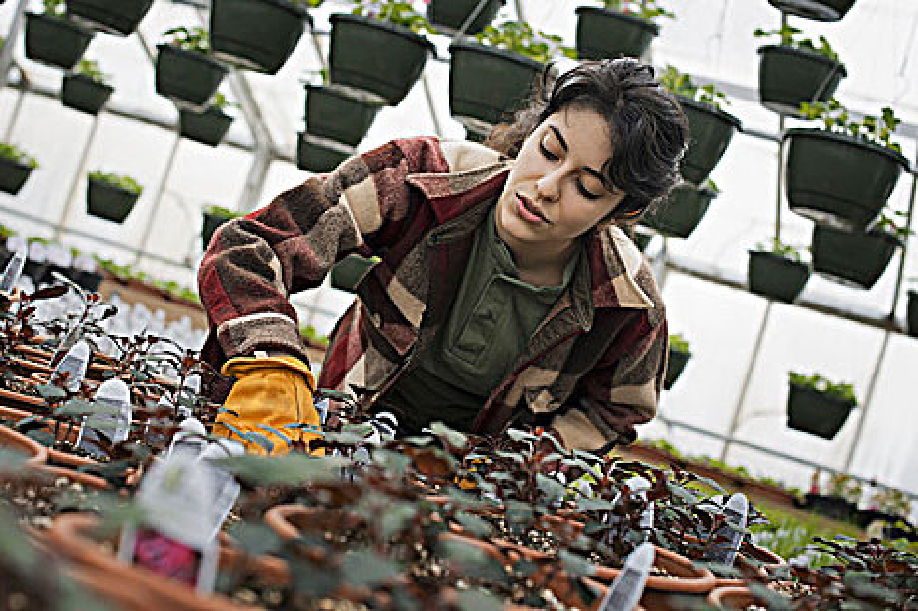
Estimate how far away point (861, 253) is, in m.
5.188
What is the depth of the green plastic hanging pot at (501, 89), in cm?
385.5
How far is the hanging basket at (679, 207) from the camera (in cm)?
522.7
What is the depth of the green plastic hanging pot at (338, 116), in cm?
534.8
